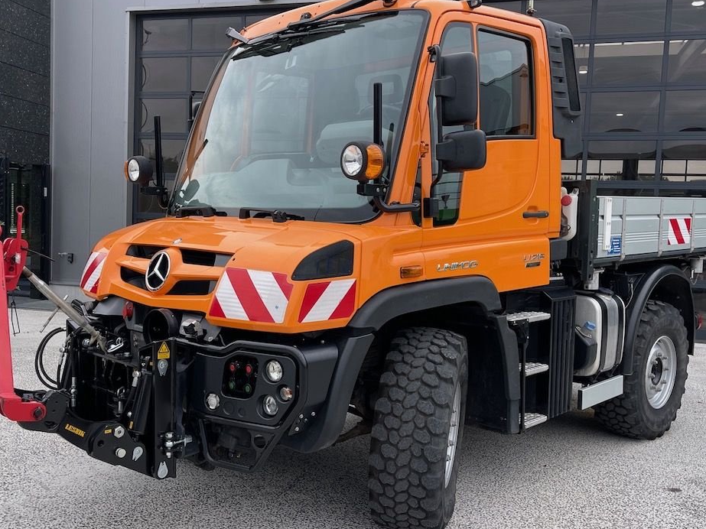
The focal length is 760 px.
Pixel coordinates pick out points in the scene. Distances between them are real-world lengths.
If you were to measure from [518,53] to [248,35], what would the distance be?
60.1 inches

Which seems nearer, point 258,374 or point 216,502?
point 258,374

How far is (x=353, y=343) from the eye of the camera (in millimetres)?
3200

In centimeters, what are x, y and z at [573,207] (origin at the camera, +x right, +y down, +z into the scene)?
(138, -36, 484)

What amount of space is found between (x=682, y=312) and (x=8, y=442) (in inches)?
202

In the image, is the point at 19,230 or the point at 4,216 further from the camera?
the point at 4,216

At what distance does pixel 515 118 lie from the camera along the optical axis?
418 cm

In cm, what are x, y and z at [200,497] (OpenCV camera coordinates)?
(-83, 126, 405)

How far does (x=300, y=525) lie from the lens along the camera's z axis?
3781mm

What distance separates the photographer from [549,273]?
4.55 metres

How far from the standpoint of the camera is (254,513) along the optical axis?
389 centimetres

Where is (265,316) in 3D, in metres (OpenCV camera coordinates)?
(-0.36, 0.21, 3.03)

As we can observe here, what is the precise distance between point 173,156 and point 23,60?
8.85 feet

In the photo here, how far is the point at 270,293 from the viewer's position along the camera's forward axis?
3035 mm

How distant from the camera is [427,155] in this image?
3.55 meters

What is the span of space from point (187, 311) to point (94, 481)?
1614mm

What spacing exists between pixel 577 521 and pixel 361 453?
1.46 metres

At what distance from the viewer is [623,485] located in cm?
460

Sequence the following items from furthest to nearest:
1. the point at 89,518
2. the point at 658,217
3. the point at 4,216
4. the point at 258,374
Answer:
the point at 4,216 > the point at 658,217 > the point at 89,518 > the point at 258,374

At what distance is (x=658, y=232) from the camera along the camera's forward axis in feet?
18.3

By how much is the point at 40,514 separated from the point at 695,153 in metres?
9.57

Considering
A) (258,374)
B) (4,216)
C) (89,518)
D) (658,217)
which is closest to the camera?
(258,374)

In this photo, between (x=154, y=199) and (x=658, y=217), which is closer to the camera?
(x=658, y=217)
